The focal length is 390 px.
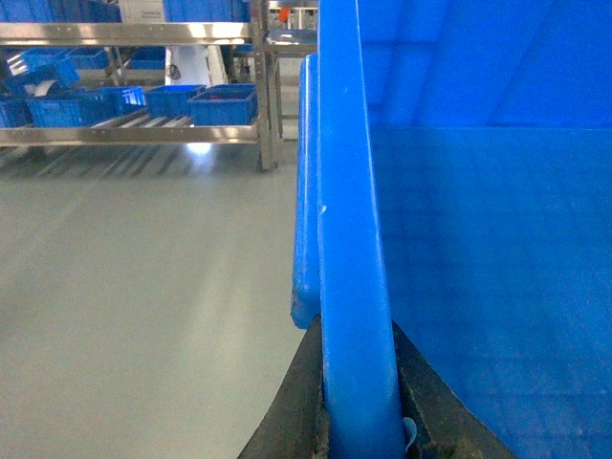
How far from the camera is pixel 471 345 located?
9.52 inches

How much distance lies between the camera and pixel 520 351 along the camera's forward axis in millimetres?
241

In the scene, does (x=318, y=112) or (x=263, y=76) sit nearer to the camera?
(x=318, y=112)

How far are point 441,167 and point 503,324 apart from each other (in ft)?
0.425

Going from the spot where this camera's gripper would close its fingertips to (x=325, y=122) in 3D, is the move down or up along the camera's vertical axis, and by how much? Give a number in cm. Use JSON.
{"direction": "up", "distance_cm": 5.6}

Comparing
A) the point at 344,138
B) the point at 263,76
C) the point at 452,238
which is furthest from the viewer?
the point at 263,76

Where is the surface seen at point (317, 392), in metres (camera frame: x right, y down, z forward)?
(0.000, 0.030, 0.074)

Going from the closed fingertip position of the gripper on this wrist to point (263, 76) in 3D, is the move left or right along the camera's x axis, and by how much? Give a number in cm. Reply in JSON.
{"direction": "left", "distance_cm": 29.0}

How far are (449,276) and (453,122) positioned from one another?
134 millimetres

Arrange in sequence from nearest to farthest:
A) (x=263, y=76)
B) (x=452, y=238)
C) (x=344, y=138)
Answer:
(x=344, y=138)
(x=452, y=238)
(x=263, y=76)

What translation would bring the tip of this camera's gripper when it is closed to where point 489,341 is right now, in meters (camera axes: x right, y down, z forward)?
(0.100, 0.043, 0.143)

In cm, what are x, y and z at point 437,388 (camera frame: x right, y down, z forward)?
(2.3, 2.9, 7.3)

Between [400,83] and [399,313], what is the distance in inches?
6.42

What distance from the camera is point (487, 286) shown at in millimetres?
262

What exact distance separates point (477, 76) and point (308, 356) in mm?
263

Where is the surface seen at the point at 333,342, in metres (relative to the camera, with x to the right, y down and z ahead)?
(0.003, 0.021, 0.077)

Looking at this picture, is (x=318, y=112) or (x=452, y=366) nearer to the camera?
(x=318, y=112)

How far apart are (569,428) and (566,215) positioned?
0.153m

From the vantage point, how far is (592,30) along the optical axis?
0.235m

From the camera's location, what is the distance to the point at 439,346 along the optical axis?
24.1cm

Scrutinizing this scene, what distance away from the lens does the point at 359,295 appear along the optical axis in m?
0.083

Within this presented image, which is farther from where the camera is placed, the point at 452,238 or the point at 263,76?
the point at 263,76

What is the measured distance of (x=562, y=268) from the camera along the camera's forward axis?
270mm

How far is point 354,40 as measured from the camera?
0.434ft

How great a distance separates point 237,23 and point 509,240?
1890 mm

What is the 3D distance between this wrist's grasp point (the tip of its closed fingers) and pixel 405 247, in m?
0.185

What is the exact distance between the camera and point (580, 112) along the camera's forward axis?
309mm
